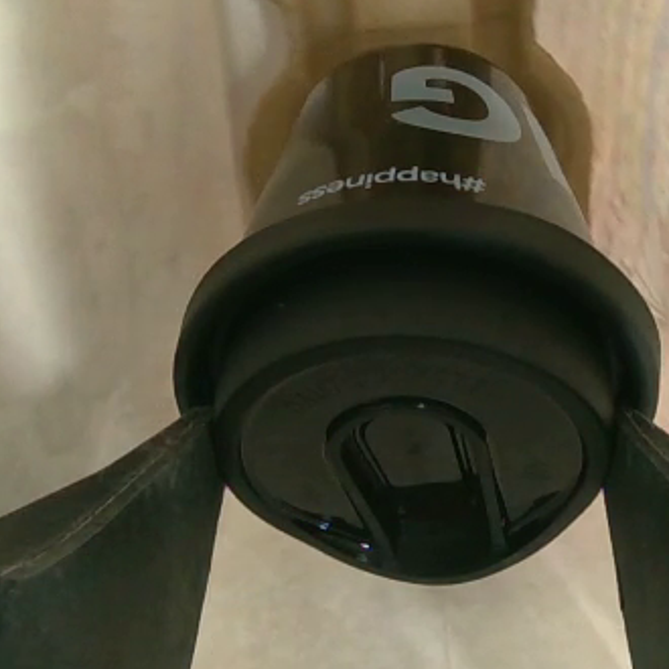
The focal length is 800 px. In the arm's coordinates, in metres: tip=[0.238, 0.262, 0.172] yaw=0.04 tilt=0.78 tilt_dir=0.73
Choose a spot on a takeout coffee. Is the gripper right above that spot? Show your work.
Takeout coffee: pixel (416, 434)
Going straight down, the gripper lands at: (414, 423)
Error right in the image: about -0.010 m
Error up in the image: about 0.007 m
Image right, in the arm's axes = (cos(yaw), sin(yaw)) = (cos(0.04), sin(0.04)) = (0.999, 0.040)
Image up, in the arm's axes = (-sin(yaw), cos(yaw)) = (-0.040, 0.999)
Move = error right * image right + error up * image up = -0.010 * (0.999, 0.040) + 0.007 * (-0.040, 0.999) = (-0.010, 0.007) m
Target = tip + move = (0.238, 0.262) + (-0.010, 0.007) = (0.228, 0.269) m
Length of the move = sqrt((-0.010)^2 + 0.007^2) = 0.012 m
Lined up (within 0.02 m)? 0.012 < 0.02, so yes
